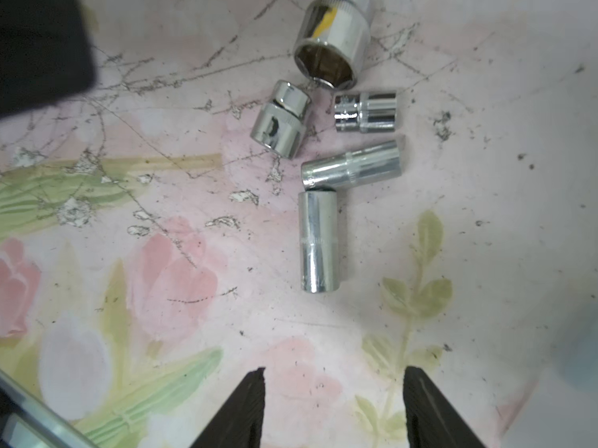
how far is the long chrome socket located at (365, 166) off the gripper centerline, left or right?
right: 1.5 cm
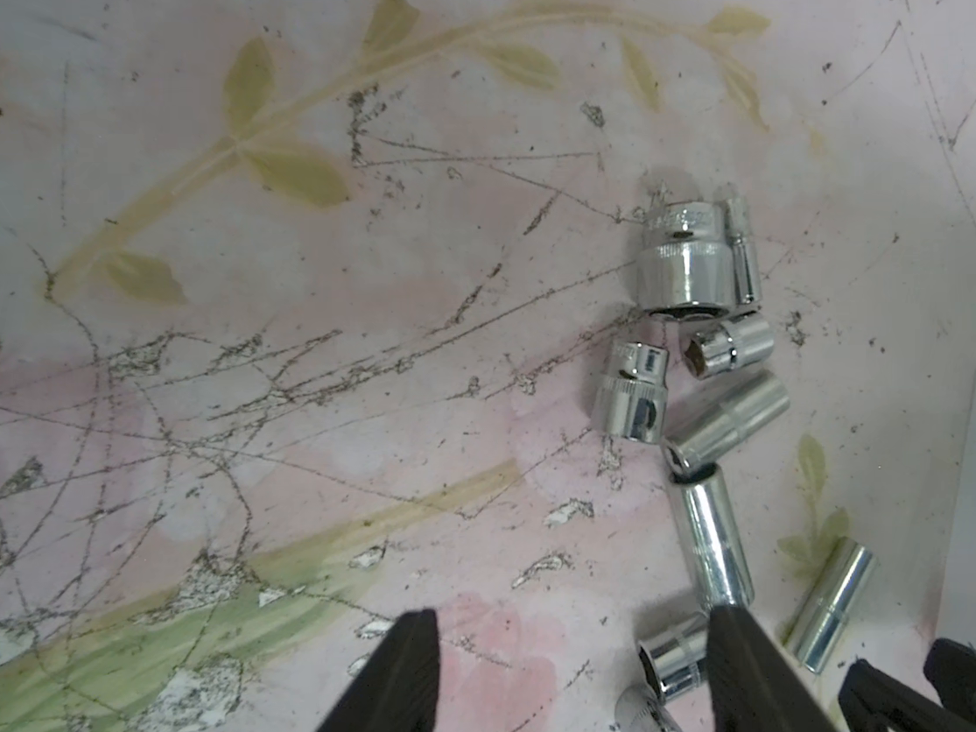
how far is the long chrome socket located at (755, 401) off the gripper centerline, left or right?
right: 6.6 cm
